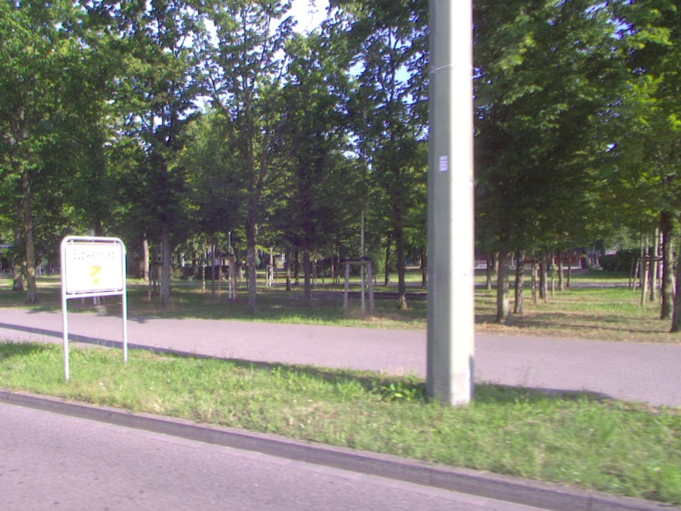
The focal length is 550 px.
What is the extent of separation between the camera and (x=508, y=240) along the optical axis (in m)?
11.0

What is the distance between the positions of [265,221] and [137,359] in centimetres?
706

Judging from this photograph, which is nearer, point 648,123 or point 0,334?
point 648,123

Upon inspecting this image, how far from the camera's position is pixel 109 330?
10.7 metres

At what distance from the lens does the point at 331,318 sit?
1199 centimetres

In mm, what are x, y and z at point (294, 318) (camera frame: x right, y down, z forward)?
(-1026, 1319, 11998)

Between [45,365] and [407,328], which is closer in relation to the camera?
[45,365]

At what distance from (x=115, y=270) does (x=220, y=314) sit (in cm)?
618

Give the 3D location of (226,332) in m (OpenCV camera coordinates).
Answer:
(-2.13, 1.39, 10.19)

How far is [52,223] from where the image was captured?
19971mm

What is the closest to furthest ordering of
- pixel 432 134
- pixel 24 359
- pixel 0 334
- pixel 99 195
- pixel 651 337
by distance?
pixel 432 134, pixel 24 359, pixel 651 337, pixel 0 334, pixel 99 195

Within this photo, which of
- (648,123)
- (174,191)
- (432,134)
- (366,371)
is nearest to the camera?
(432,134)

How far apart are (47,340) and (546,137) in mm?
9065

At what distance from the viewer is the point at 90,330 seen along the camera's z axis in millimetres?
10582

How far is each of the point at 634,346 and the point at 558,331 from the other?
1.71 meters

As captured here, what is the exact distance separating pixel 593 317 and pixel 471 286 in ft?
29.3

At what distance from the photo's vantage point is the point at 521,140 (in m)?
9.37

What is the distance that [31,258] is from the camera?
17.6m

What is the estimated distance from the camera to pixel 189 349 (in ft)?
28.1

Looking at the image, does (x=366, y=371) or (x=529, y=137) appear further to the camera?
(x=529, y=137)

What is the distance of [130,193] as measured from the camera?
14048 mm

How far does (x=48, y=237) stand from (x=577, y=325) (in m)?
17.2

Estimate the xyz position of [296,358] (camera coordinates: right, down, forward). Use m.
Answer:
(-0.63, 1.40, 7.83)
